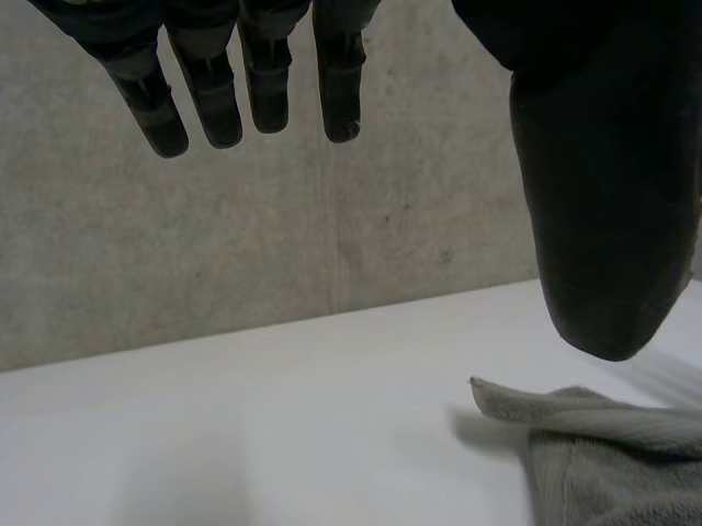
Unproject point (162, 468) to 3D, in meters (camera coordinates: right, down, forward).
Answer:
(-0.167, 0.179, 0.378)

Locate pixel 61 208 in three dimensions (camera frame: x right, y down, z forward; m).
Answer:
(-0.386, -0.077, 0.568)

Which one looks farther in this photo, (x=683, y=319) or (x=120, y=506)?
(x=683, y=319)

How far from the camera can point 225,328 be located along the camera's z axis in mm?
673

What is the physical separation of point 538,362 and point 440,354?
0.13 m

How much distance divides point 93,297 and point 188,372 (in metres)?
0.19

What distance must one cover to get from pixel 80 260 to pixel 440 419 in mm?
516

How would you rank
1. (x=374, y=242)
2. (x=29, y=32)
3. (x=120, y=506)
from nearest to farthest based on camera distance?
(x=120, y=506) < (x=29, y=32) < (x=374, y=242)

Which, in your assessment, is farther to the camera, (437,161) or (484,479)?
(437,161)

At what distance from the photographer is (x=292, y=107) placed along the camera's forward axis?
632 millimetres

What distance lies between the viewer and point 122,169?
58.0 cm

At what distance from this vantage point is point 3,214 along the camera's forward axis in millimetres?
549

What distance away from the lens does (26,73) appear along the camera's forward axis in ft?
1.72

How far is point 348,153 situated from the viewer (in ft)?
2.22

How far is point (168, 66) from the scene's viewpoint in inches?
22.36

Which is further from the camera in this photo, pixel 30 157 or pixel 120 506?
pixel 30 157

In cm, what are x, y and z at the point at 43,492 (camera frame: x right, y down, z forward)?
(-25.1, 18.4, 34.7)

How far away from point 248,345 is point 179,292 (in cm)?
13.3

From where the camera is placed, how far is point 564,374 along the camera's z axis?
1.830 ft

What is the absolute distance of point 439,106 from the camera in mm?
707

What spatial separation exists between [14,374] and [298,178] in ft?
1.56

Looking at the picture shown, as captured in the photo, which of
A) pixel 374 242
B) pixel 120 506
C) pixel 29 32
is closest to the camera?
pixel 120 506

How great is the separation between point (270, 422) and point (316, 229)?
32.7 centimetres
